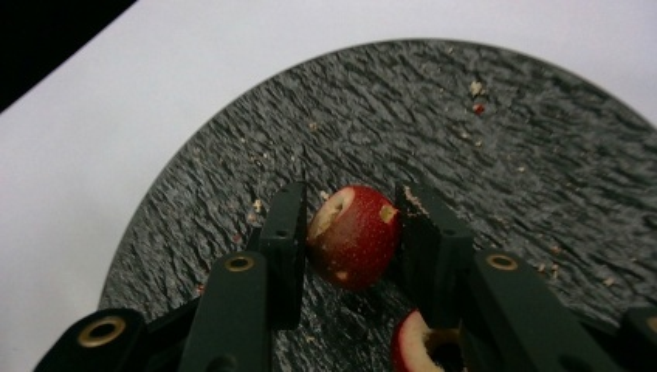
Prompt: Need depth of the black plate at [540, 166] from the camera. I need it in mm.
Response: approximately 113 millimetres

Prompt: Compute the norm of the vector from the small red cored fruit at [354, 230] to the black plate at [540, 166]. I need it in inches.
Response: approximately 2.8 inches

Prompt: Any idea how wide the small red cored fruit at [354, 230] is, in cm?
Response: approximately 2.4 centimetres

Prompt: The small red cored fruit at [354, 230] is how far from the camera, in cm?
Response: approximately 8.8 centimetres

